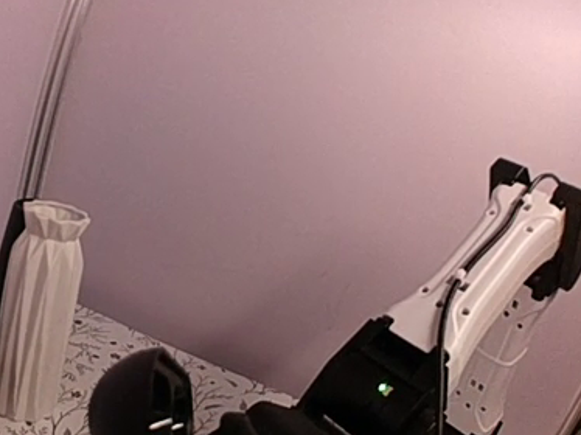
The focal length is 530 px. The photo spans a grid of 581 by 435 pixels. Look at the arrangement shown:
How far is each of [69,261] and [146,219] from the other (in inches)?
14.62

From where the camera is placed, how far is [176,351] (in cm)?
80.2

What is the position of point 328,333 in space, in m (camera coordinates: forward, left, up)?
(0.818, -0.061, -0.181)

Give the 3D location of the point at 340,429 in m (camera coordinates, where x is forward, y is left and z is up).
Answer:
(0.317, -0.034, -0.134)

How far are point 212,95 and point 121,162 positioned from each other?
193 millimetres

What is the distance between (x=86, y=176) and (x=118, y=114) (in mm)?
125

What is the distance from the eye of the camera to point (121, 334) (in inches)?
31.24

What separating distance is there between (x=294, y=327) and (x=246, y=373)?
0.119m

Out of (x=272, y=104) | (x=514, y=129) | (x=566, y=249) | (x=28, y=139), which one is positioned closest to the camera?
(x=566, y=249)

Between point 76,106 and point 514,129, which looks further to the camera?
point 76,106

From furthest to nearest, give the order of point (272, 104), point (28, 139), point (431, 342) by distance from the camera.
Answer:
point (28, 139)
point (272, 104)
point (431, 342)

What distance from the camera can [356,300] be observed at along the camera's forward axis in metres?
0.805

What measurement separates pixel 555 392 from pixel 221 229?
606 millimetres

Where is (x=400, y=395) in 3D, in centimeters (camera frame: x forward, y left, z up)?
(30.7, -6.8, -10.7)

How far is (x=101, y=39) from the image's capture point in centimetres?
84.0

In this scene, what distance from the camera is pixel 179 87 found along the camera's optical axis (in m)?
0.823

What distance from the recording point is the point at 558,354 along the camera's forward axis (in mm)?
750

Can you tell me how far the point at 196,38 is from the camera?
2.652ft

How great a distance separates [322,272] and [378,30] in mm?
377

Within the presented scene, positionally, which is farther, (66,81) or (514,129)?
(66,81)

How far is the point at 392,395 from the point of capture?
0.309 meters

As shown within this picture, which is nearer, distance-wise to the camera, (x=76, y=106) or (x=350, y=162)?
(x=350, y=162)

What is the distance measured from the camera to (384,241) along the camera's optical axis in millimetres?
787
